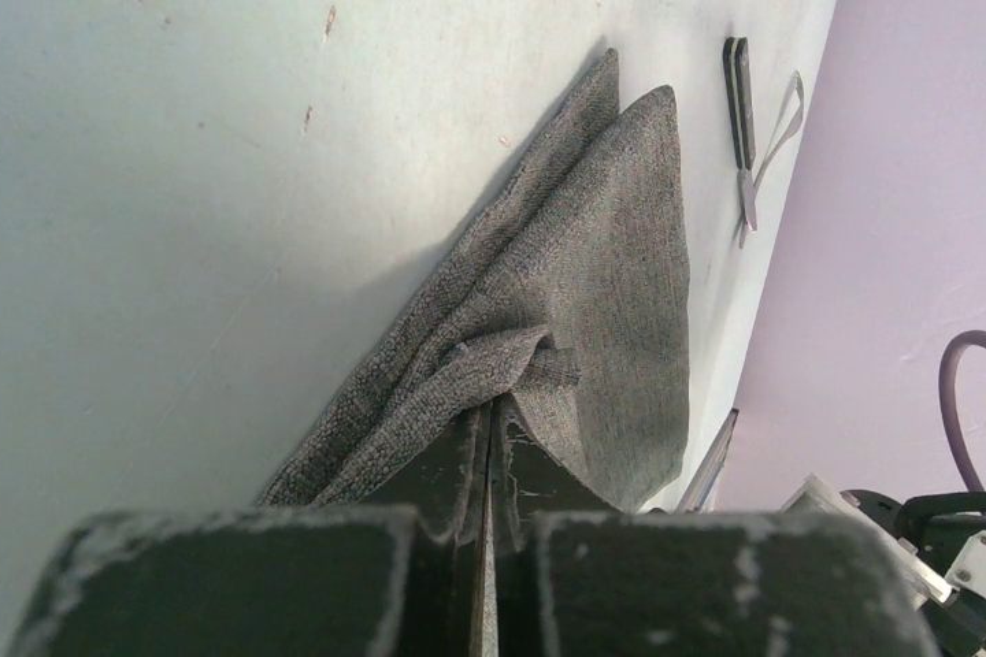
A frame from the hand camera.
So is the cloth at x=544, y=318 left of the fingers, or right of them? right
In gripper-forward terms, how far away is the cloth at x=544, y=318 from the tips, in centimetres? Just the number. 2.2
